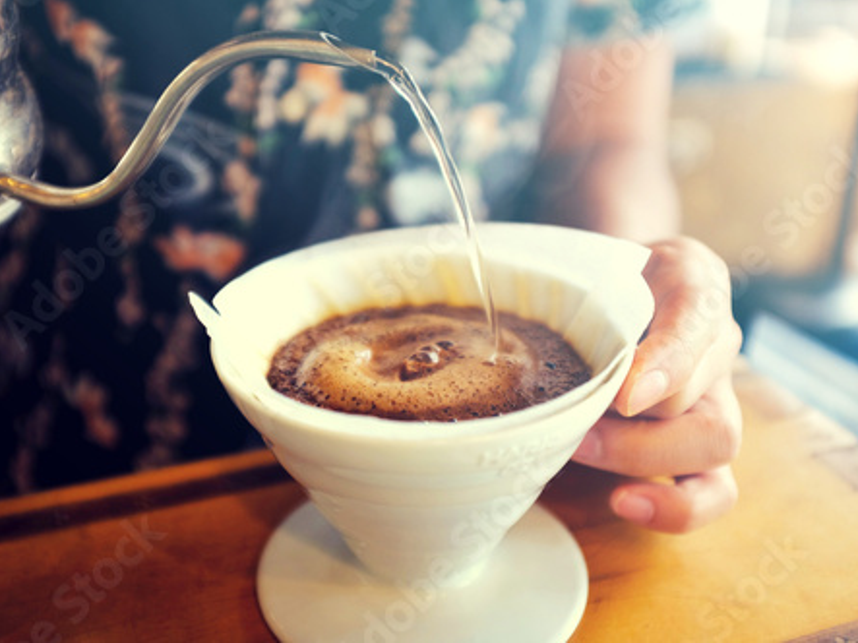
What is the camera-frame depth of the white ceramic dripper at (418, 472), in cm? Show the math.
Edges: (193, 306), (655, 306)
True span parallel to the image plane ≈ 11.9 cm
Span in the image = 655 - 193 = 462 px
Focal length ≈ 950 px
Distance from the camera = focal length · true span / span in the image = 950 · 11.9 / 462 = 24.5 cm
